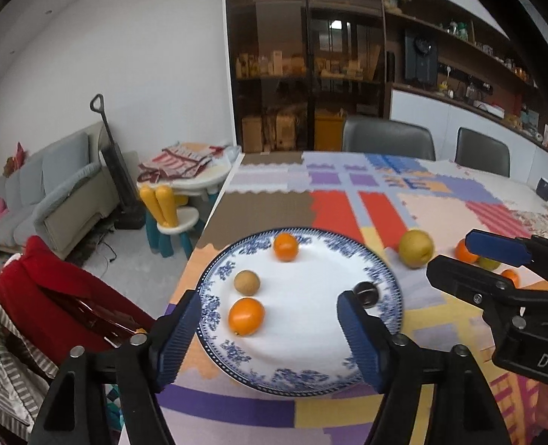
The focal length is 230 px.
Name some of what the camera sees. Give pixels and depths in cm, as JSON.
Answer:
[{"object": "blue-rimmed white plate", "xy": [320, 358], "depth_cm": 17.4}, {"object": "small brown fruit", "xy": [247, 282], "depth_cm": 23.1}]

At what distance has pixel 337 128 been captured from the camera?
3.927ft

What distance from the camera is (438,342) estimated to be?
17.1cm

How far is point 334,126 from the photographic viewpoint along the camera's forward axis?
119.3 centimetres

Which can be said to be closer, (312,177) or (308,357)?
(308,357)

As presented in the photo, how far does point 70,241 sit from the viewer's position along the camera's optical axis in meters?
1.185

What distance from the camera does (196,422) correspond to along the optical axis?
12.7 centimetres

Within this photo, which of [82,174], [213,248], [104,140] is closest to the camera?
[213,248]

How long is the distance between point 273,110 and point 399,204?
3.629 ft

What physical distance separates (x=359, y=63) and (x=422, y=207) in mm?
1166

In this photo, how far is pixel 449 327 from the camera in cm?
18.2

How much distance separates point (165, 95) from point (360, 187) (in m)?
1.566

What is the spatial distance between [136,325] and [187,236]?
43.39 inches

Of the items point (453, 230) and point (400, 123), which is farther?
point (400, 123)

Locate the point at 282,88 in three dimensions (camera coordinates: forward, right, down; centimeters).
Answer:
(118.9, 5.5, -78.1)

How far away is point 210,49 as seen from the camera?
1189 mm

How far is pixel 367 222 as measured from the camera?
35.2cm

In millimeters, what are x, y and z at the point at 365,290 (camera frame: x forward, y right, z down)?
(209, 90, 66)
